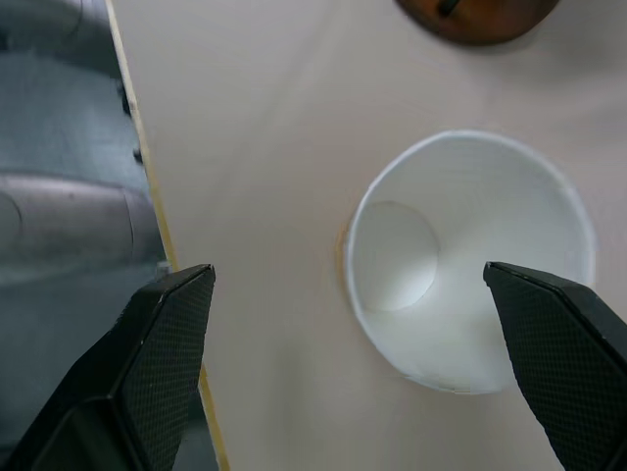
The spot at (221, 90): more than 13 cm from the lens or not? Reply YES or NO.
YES

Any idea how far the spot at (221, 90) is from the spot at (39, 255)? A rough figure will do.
It's about 21 cm.

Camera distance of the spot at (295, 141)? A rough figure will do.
The spot at (295, 141) sits about 19 cm away.

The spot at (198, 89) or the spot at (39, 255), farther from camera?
The spot at (39, 255).

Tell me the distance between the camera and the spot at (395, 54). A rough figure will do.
Estimated at 20 cm.

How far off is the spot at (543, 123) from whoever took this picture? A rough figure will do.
About 20 cm from the camera.

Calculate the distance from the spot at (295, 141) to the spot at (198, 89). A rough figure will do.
Approximately 5 cm.

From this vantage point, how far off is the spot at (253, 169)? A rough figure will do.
The spot at (253, 169) sits about 19 cm away.

